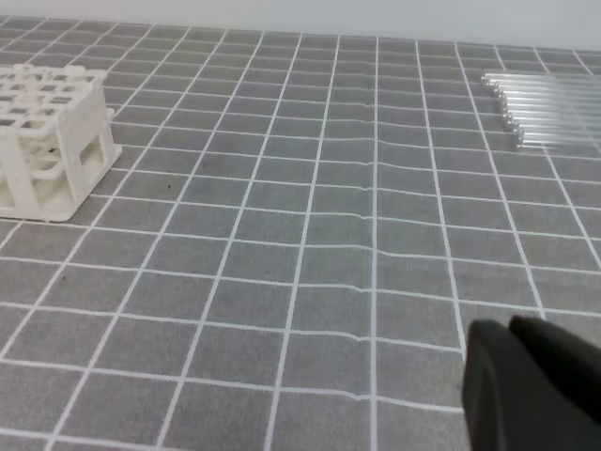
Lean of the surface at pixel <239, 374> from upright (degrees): 90
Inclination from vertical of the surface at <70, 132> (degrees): 2
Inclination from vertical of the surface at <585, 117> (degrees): 90
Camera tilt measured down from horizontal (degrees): 35
